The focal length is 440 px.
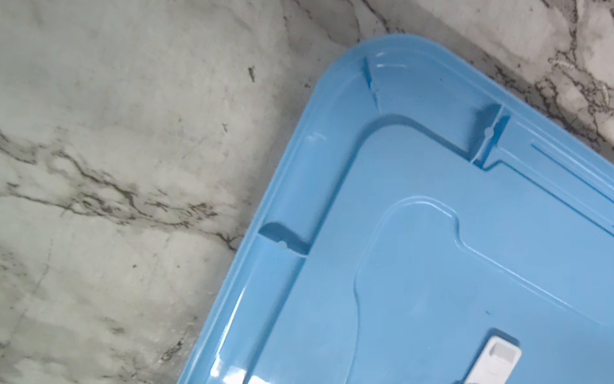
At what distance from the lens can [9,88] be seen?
194mm

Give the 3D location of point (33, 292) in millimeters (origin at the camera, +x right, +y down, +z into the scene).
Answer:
(-102, 39, 199)

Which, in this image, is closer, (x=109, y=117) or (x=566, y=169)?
(x=566, y=169)

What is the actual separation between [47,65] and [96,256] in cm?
6.5

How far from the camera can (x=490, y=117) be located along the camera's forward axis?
0.564 feet

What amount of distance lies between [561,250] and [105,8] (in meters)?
0.20

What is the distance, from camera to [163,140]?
7.53 inches

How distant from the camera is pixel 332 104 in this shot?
18.1 cm

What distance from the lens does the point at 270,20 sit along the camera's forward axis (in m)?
0.19

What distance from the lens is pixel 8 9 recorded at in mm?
192

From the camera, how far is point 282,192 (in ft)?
0.60

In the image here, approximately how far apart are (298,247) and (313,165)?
0.104 feet

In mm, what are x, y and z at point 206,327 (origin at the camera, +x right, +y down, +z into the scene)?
(-38, 51, 183)

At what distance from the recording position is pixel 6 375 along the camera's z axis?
0.20 metres

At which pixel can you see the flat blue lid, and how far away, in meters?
[454,285], 0.182 meters

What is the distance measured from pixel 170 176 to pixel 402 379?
12.4cm
